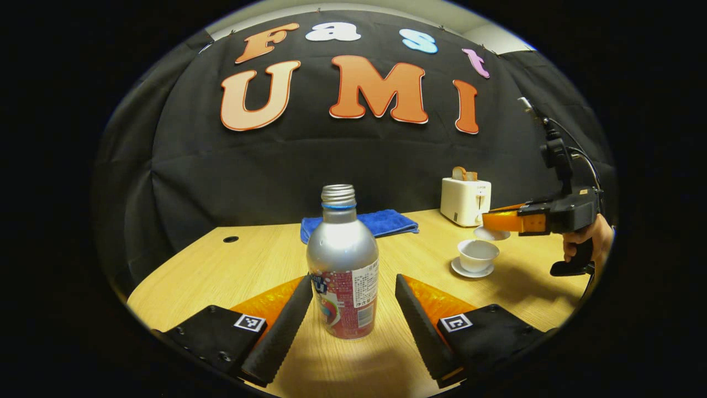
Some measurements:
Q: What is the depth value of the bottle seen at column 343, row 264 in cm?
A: 11.6 centimetres.
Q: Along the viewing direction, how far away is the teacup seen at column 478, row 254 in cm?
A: 25.2 centimetres.
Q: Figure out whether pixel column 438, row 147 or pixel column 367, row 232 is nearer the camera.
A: Pixel column 367, row 232.
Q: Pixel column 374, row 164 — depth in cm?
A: 56.7 centimetres.
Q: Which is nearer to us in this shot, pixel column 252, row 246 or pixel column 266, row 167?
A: Pixel column 252, row 246.
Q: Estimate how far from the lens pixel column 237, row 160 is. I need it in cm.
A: 48.0 centimetres.
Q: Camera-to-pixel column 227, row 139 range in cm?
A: 45.0 centimetres.
